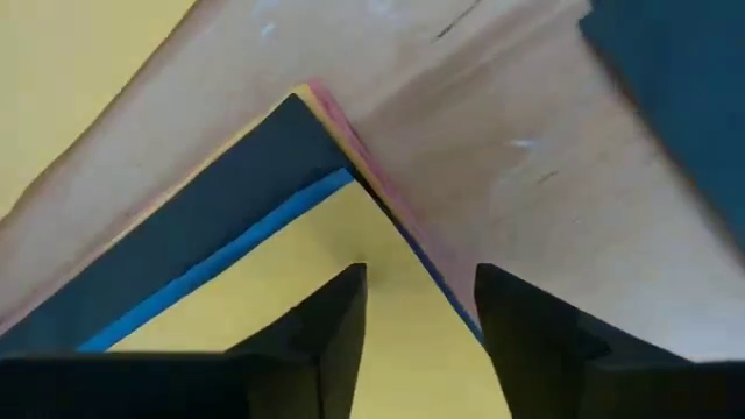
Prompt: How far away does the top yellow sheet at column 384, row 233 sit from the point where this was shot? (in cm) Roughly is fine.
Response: Somewhere near 11 cm.

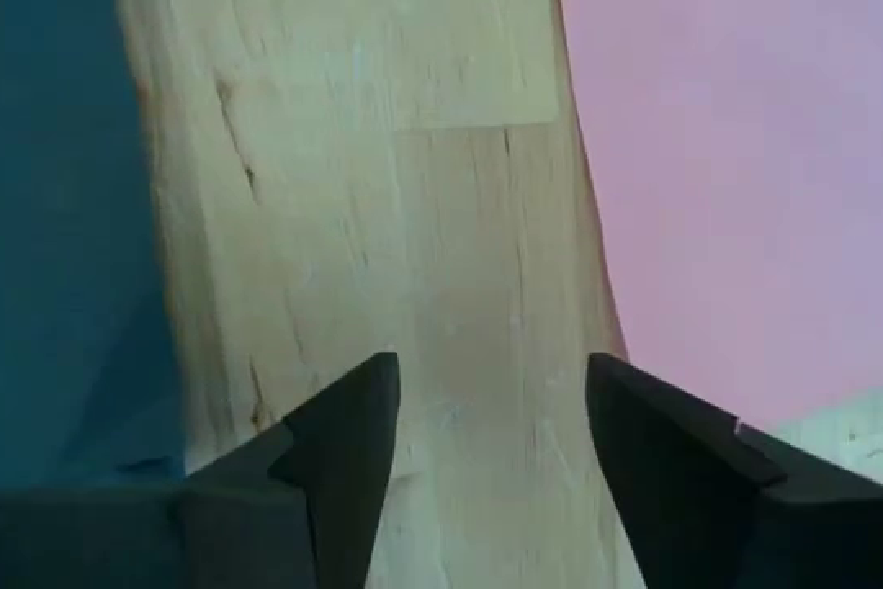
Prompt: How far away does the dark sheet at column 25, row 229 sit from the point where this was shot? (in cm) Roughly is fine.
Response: Somewhere near 10 cm.

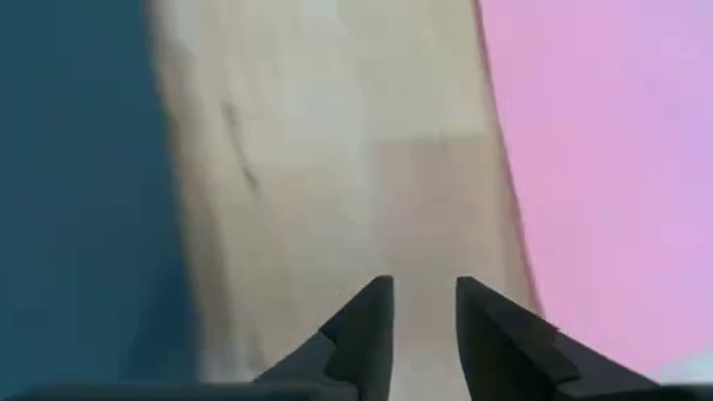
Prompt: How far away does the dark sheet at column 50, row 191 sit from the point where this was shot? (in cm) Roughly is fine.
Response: Somewhere near 11 cm.

